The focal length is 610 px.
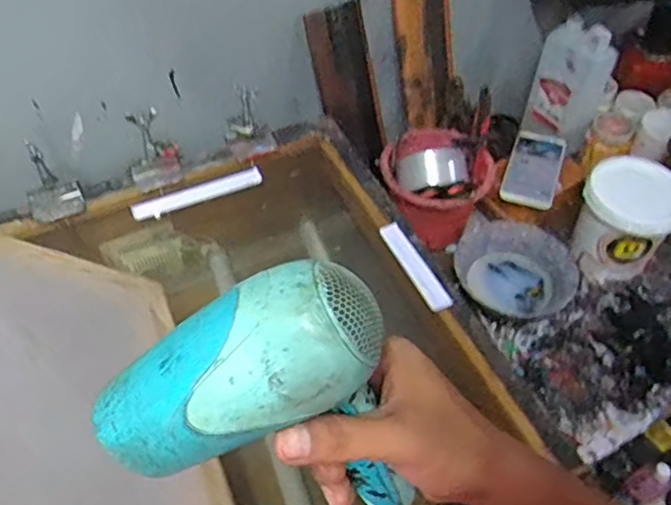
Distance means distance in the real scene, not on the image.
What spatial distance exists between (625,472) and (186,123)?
43.61 inches

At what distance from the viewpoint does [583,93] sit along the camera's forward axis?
939 millimetres

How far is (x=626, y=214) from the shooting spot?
0.776 m

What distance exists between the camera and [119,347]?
523 millimetres

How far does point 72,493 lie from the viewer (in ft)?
1.302

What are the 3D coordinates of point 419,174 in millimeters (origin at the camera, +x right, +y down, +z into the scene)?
(118, -109, 862)

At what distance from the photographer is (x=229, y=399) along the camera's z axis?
26.2 centimetres

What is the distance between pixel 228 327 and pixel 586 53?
80.3 cm

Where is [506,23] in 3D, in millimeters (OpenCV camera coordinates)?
(289, -386, 1046)

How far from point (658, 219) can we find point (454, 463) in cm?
59.9

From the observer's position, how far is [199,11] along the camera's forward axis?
84.0cm

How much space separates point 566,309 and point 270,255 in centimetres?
40.2

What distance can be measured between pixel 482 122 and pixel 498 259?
18.9 centimetres

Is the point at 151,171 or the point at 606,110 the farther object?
the point at 606,110

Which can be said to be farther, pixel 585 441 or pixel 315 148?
pixel 315 148

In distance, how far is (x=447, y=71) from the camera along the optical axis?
944mm

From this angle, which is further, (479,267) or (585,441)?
(479,267)

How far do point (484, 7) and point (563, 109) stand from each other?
0.221 metres

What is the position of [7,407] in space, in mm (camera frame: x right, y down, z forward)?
(-220, 104, 407)

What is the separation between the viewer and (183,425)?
269mm

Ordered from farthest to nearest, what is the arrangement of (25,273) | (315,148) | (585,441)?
(315,148)
(585,441)
(25,273)

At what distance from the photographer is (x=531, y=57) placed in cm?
106.7

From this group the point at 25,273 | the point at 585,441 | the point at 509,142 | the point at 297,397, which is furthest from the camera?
the point at 509,142
